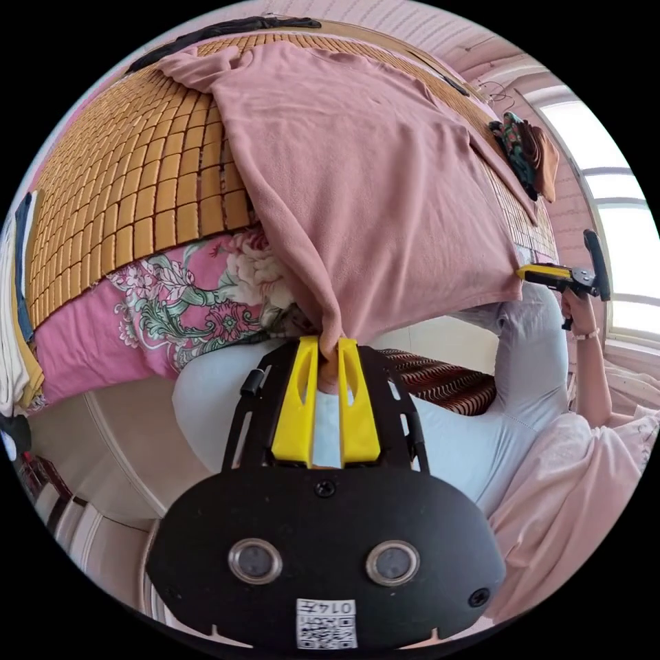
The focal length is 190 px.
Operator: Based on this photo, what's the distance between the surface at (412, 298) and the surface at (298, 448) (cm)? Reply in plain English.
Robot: My estimate is 22.7 cm.
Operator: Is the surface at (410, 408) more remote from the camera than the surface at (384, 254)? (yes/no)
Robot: no
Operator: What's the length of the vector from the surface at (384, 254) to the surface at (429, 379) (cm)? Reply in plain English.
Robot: About 34.7 cm apart.
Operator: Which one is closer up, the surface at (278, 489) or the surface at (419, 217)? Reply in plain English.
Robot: I'd say the surface at (278, 489).
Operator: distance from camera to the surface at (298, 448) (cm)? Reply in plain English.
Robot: About 6.2 cm.
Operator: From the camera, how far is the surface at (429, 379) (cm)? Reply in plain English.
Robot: It's 42.1 cm away.
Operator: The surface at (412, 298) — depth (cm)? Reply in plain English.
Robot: It's 23.4 cm away.
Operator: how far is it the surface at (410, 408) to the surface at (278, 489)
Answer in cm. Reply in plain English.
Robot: Straight line: 6.1 cm.
